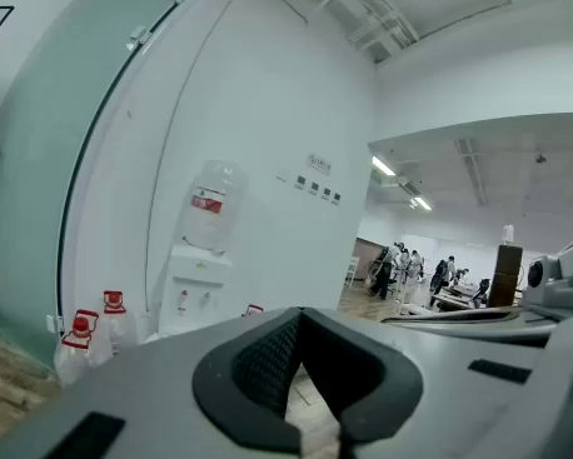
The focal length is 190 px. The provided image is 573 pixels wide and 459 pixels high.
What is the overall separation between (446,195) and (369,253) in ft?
9.917

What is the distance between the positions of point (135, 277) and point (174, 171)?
0.620 m

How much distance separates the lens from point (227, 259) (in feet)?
3.231

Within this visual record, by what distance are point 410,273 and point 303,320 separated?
525.5 cm

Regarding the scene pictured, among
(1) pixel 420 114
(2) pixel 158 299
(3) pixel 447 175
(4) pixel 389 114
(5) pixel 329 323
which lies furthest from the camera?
(3) pixel 447 175

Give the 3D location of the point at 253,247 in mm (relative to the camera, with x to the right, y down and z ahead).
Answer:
(-219, 116, 1240)

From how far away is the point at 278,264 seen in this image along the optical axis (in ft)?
4.439

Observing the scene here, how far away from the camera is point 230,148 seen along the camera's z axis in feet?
3.537

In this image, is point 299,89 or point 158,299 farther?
point 299,89

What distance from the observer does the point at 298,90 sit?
125.0 centimetres

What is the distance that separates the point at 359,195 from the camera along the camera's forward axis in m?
1.716

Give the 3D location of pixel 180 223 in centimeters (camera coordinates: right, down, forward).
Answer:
(-59.2, -3.0, 99.3)

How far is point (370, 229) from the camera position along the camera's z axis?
4363mm

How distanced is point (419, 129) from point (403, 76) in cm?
82.0

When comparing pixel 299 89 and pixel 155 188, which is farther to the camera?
pixel 299 89

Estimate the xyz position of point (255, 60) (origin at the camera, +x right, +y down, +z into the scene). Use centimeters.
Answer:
(-23.8, -119.0, 104.7)

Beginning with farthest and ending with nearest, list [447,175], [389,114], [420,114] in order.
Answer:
[447,175] → [389,114] → [420,114]

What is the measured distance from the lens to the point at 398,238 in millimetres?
4873

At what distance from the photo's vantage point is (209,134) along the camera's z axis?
1.001m

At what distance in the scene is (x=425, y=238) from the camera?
4.647 meters

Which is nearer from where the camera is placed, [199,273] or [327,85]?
[199,273]

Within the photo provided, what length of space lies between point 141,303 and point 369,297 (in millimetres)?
4197

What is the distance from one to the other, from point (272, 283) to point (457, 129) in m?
1.844
